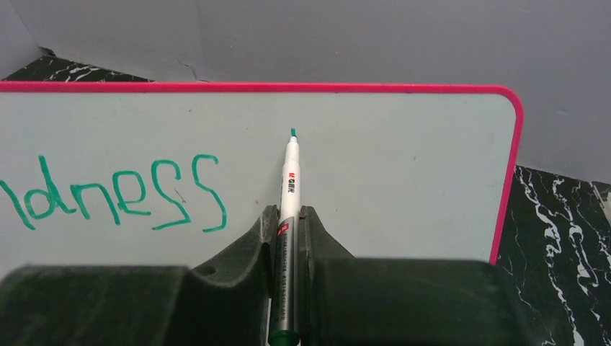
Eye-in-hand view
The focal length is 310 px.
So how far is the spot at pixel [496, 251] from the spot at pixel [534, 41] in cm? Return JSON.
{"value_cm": 35.9}
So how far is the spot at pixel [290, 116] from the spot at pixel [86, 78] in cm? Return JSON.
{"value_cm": 62.2}
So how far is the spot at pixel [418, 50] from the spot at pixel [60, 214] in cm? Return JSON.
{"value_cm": 49.2}
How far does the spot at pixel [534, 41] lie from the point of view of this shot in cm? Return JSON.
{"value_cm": 43.6}
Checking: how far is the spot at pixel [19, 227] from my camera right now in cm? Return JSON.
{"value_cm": 18.8}
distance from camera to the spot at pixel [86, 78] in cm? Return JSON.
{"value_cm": 61.6}
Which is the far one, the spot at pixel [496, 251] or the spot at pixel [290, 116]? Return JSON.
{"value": "spot at pixel [496, 251]"}
